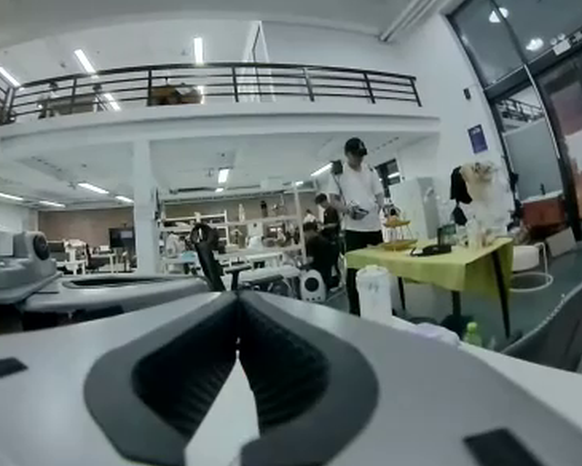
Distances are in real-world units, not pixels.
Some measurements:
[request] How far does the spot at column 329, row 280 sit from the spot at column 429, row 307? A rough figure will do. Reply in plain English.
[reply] About 1.6 meters, straight-line.
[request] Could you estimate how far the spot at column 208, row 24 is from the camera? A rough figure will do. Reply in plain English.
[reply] Its depth is about 4.1 meters.
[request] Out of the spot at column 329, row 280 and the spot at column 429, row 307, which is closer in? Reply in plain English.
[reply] The spot at column 429, row 307 is the nearer one.
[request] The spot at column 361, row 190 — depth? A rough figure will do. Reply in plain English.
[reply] The spot at column 361, row 190 sits about 2.5 meters away.
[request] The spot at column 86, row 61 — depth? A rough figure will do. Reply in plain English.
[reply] The spot at column 86, row 61 sits about 3.8 meters away.
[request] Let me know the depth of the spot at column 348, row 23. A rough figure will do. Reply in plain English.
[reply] Maybe 4.0 meters.
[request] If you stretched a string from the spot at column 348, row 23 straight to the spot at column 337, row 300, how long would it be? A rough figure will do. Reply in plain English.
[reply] Best guess: 5.4 meters.
